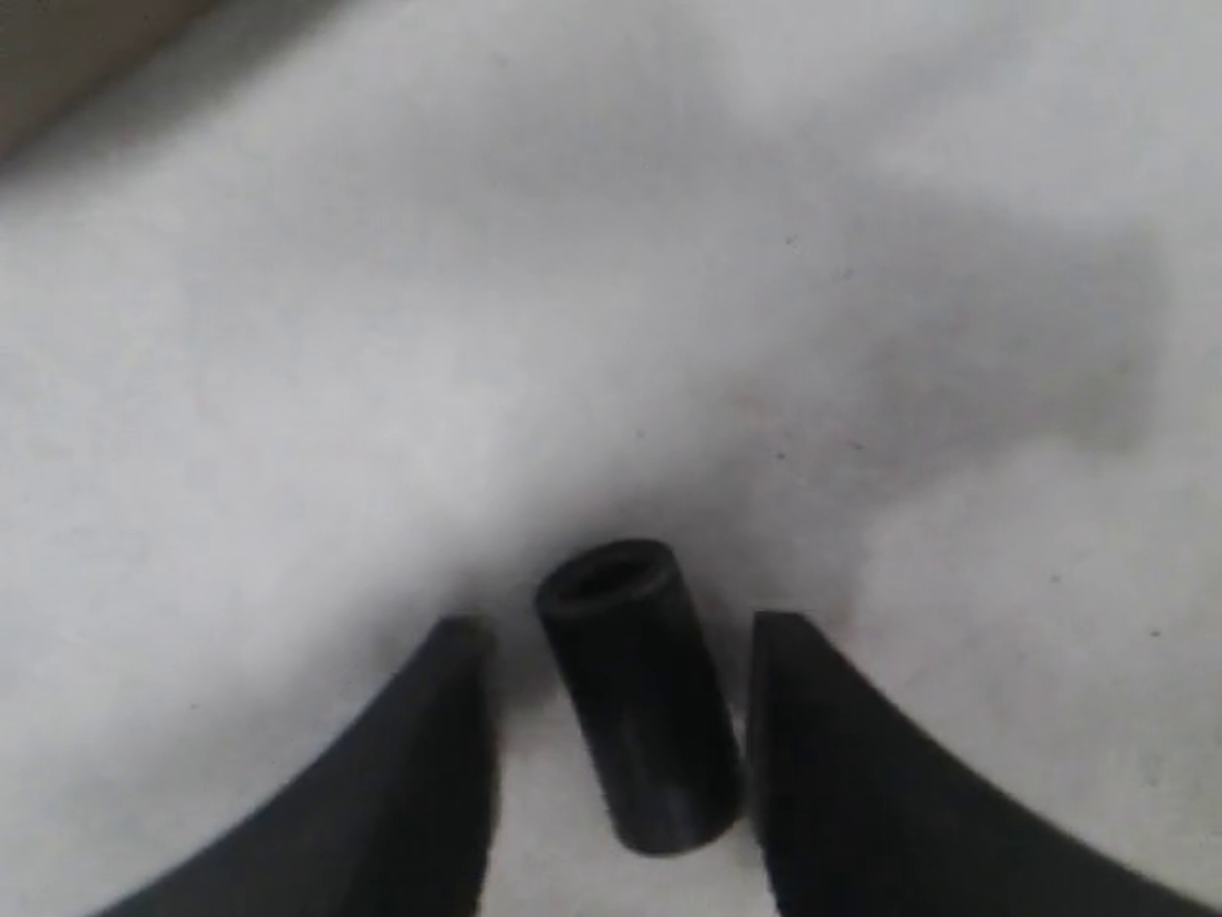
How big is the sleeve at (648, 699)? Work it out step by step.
Physical size ~ 3.8 cm
Endpoints: (593, 548), (702, 848)
Apparent size = sqrt((702 - 593)**2 + (848 - 548)**2) = 319 px
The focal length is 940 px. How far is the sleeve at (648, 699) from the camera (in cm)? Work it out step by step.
Distance = focal length * physical size / apparent size = 940 * 3.8 / 319 = 11.2 cm
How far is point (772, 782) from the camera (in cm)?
10.4
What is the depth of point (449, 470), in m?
0.114
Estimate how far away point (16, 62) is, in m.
0.084
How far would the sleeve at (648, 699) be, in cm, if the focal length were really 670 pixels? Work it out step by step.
Distance = focal length * physical size / apparent size = 670 * 3.8 / 319 = 8.0 cm
